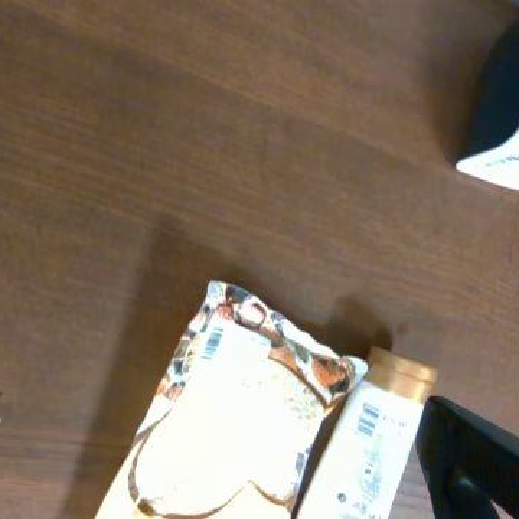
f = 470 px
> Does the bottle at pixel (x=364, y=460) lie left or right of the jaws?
Right, that's it.
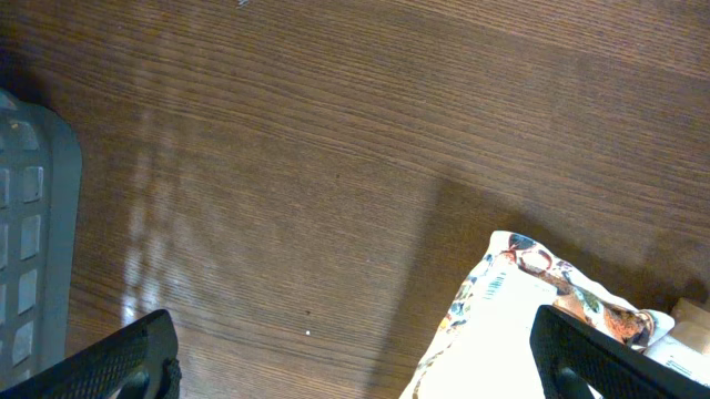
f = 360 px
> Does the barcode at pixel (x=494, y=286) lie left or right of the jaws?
Right, that's it.
